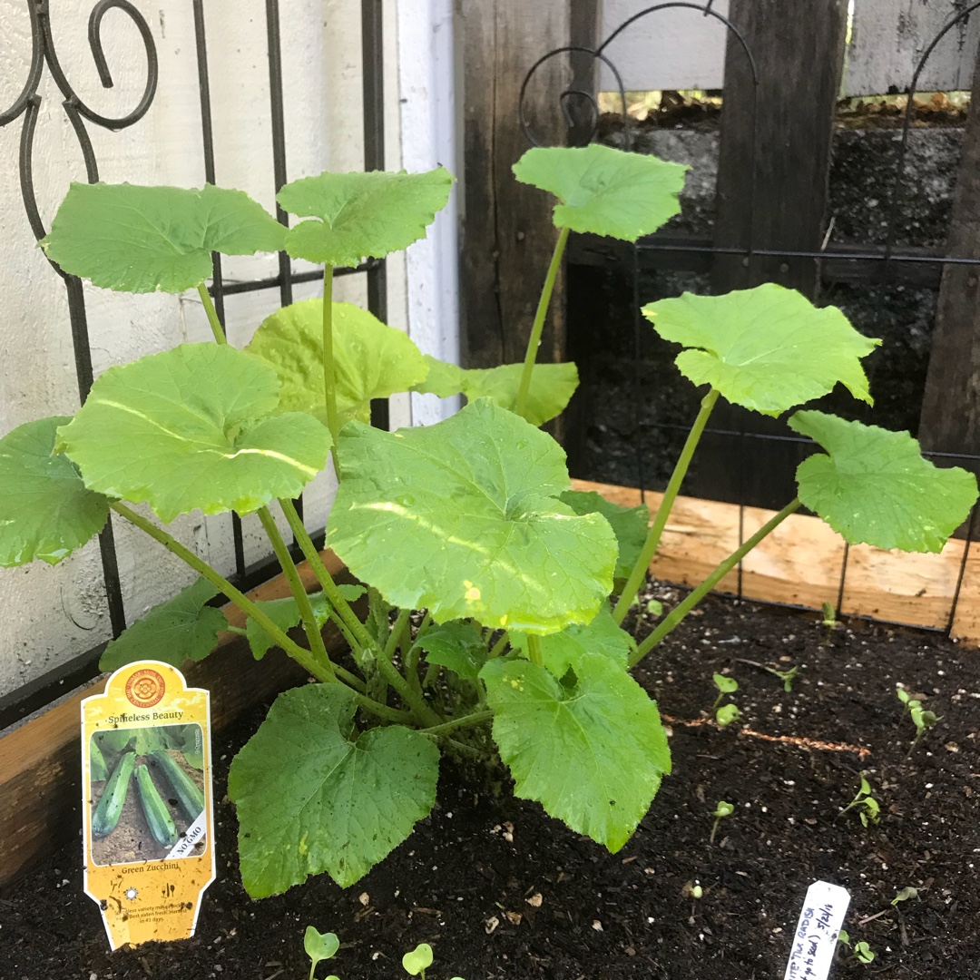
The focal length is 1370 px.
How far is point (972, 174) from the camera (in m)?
0.881
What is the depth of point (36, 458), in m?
0.601
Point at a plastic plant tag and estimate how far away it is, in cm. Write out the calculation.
Position in the image: (146, 801)
Edges: (146, 661), (148, 941)
Size in pixels = sqrt((148 - 146)^2 + (941 - 661)^2) = 280 px
Real size ≈ 12.7 cm
Depth = focal length * real size / size in pixels = 1370 * 12.7 / 280 = 62.1 cm
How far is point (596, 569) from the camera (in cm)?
52.9
